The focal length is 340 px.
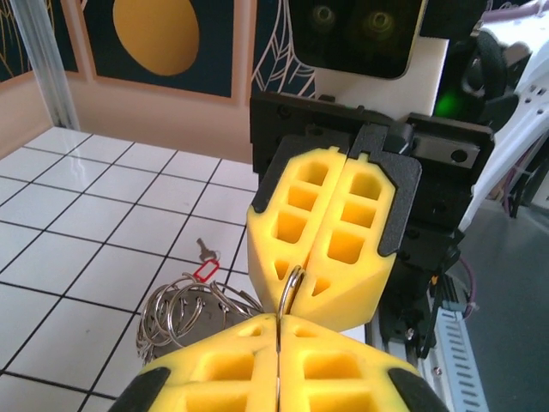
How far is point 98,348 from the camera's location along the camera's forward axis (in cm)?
39.4

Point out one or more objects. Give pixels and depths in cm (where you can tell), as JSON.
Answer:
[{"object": "keyring", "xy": [182, 311]}, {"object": "key", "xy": [205, 252], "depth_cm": 52.5}]

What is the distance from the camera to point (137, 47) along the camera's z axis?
695 millimetres

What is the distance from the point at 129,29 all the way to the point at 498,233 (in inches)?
32.56

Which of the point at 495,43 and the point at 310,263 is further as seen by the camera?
the point at 495,43

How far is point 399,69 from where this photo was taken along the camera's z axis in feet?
0.388

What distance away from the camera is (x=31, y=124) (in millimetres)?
741

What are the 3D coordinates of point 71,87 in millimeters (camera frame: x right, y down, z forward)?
(-464, -278, 775)

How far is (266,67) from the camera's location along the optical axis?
675mm

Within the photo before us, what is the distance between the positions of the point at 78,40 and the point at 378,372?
86.4 cm

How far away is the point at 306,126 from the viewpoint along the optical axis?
0.145 meters

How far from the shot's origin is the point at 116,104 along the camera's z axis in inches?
30.74

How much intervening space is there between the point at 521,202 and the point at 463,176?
0.704 m

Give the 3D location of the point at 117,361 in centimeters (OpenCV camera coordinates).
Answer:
(-17.9, 17.6, 38.5)

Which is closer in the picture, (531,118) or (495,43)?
(495,43)

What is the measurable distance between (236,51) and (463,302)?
1.952 ft

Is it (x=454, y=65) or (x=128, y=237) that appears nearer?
(x=454, y=65)

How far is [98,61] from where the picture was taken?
72.8 centimetres
